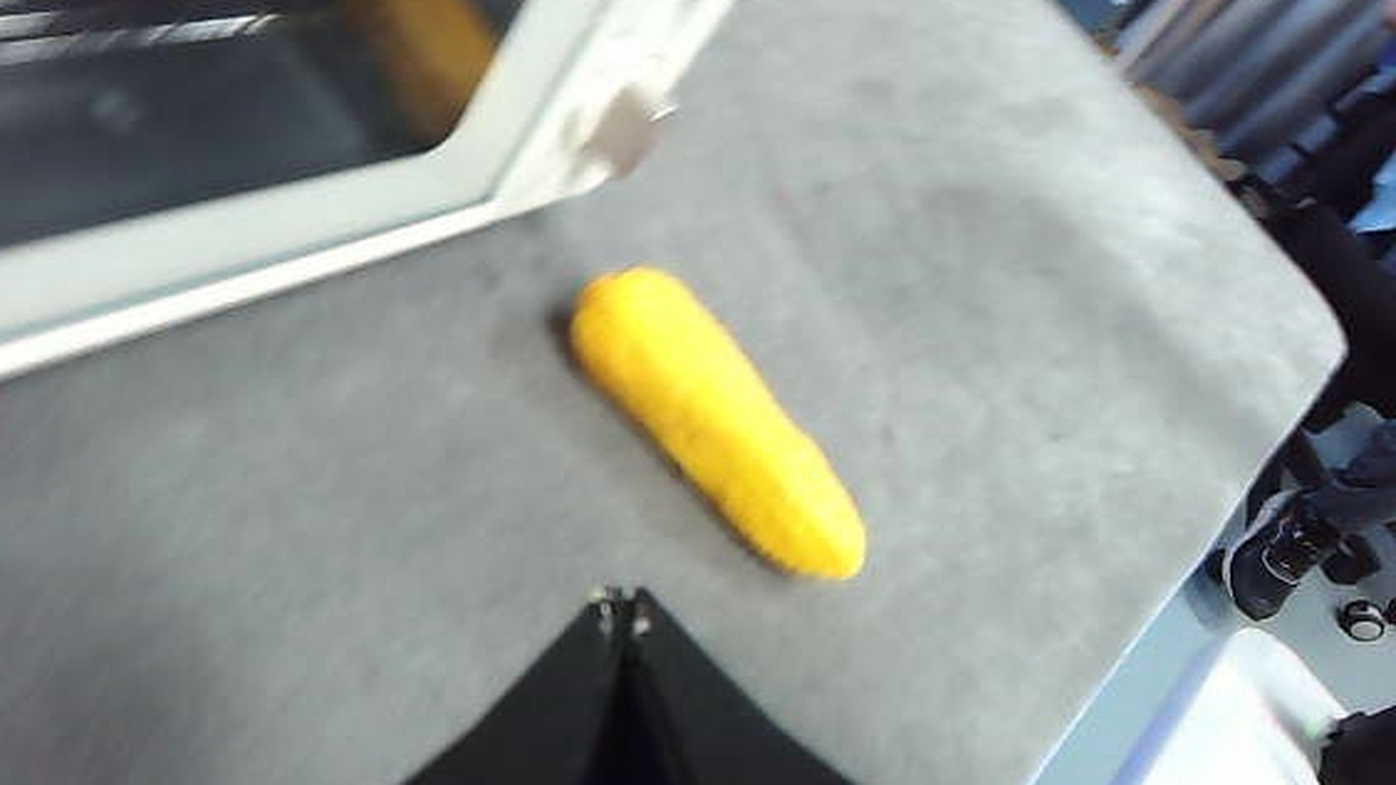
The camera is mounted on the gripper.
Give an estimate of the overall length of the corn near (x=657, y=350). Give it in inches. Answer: It's 5.3in long.
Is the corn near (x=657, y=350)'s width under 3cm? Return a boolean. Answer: false
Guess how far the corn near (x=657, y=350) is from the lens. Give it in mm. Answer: The depth is 380mm.
